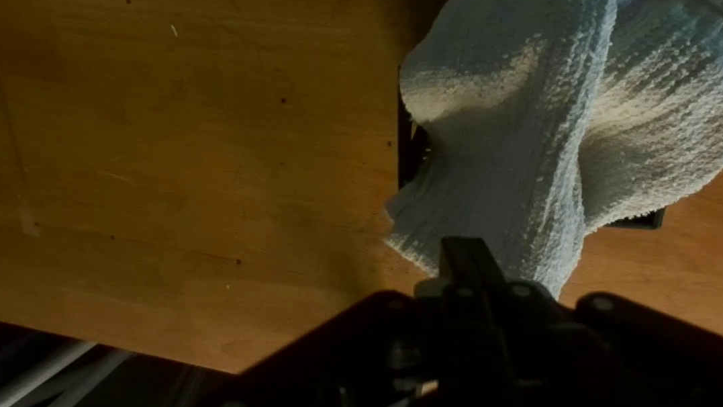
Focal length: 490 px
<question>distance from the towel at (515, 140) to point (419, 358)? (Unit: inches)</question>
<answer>About 4.8 inches</answer>
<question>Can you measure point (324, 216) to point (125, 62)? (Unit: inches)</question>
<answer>About 8.3 inches</answer>
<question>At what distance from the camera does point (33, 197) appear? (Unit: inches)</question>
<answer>About 20.0 inches</answer>
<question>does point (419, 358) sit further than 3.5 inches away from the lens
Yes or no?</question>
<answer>Yes</answer>
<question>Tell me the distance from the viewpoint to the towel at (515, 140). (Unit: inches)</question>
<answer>About 8.3 inches</answer>
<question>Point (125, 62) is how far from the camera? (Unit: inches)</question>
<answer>About 16.5 inches</answer>
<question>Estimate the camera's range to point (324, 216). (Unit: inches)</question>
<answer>About 17.5 inches</answer>
